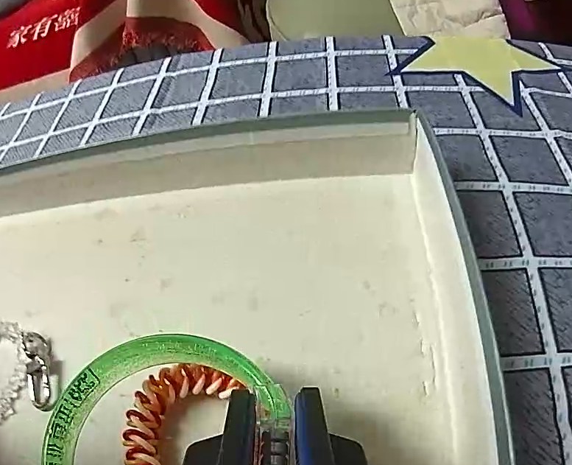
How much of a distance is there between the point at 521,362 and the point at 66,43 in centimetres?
93.9

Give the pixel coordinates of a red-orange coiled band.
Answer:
(166, 399)

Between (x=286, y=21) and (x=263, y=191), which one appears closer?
(x=263, y=191)

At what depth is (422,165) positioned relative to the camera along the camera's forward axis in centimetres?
18.0

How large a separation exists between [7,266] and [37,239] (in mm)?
22

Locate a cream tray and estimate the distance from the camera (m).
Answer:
(208, 245), 0.190 m

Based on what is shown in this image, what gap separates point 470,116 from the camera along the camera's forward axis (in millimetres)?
230

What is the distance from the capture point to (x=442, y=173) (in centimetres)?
15.7

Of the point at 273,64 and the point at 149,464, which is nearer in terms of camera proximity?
the point at 149,464

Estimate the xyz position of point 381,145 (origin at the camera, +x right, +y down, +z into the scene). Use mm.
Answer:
(41, -38, 192)

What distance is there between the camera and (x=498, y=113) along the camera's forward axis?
0.23 meters

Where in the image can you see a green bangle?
(106, 383)

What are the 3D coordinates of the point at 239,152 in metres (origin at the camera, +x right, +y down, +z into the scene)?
(-0.020, -0.036, 0.199)

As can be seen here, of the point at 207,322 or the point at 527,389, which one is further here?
the point at 207,322

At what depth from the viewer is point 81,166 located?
0.675 feet

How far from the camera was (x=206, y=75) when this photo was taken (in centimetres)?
29.1

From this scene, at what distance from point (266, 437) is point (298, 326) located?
0.172 ft

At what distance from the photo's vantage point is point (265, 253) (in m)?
0.18

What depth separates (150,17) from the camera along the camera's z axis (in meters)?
0.71

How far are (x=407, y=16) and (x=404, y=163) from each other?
0.34 meters
